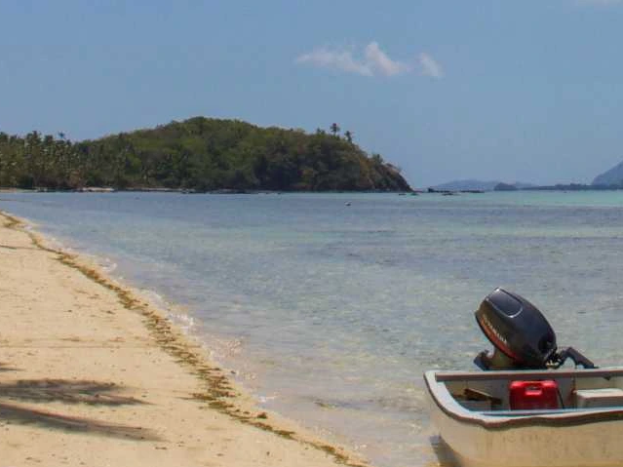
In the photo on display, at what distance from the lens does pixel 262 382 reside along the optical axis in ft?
38.6

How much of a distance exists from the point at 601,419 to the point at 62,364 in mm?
6286

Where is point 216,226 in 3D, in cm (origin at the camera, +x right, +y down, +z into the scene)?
(-324, -23, 5531)

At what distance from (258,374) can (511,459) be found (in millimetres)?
6127

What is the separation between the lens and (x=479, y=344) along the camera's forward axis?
15.4 meters

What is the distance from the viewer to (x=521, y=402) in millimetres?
7857

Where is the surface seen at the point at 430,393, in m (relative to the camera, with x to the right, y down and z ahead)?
(0.64, 0.85, 8.06)

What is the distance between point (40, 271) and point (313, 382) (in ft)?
36.6

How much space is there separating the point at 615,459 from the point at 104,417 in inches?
150

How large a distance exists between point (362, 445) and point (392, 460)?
0.50 meters

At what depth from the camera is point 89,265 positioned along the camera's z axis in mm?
25711

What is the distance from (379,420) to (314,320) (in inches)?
297

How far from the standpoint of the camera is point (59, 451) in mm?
7519

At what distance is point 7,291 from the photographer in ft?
58.8

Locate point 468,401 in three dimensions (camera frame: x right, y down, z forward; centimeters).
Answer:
(89, 94, 851)

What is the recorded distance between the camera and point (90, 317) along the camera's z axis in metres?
15.5

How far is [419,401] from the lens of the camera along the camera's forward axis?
36.0 ft

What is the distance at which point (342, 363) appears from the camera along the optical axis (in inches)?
521
